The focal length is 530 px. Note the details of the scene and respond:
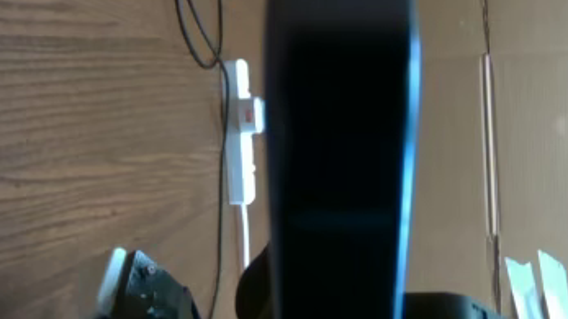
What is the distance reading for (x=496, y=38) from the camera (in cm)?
105.6

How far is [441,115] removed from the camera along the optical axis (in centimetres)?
109.0

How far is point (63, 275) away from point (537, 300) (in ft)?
3.26

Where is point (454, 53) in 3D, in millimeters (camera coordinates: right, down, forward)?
(358, -223, 1075)

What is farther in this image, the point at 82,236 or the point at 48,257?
the point at 82,236

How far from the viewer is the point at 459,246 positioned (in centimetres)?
110.5

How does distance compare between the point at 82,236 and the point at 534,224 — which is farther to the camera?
the point at 534,224

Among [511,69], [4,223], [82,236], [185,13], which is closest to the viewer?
[4,223]

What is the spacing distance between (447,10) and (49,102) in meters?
0.90

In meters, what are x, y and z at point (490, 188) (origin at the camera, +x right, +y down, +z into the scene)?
(0.433, 0.062, 1.084)

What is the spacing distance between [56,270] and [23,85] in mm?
127

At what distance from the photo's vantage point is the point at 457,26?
3.511 feet

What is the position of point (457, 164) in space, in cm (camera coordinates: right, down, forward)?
(36.6, 1.0, 109.2)

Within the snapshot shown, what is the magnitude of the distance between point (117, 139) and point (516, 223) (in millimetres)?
887

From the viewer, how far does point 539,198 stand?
1066 mm

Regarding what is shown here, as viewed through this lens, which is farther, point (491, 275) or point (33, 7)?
point (491, 275)

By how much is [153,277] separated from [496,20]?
970mm

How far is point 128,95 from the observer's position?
492 mm

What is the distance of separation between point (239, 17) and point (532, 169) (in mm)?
673

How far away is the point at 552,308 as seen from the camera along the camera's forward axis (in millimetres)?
1080

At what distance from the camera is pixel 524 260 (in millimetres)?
1082

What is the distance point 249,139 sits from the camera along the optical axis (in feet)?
2.54

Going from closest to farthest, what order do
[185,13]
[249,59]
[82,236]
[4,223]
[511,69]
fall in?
[4,223] < [82,236] < [185,13] < [249,59] < [511,69]
